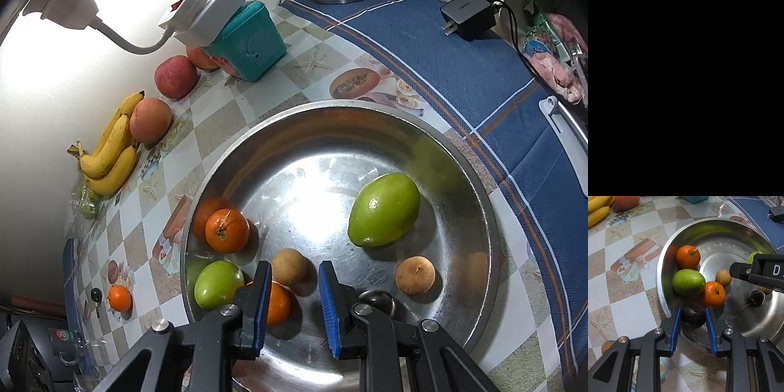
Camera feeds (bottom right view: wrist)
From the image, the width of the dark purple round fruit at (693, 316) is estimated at 2.7 centimeters.
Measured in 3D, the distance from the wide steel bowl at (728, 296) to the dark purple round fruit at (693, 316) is 9.0 centimeters.
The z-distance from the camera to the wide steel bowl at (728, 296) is 17.8 centimeters.
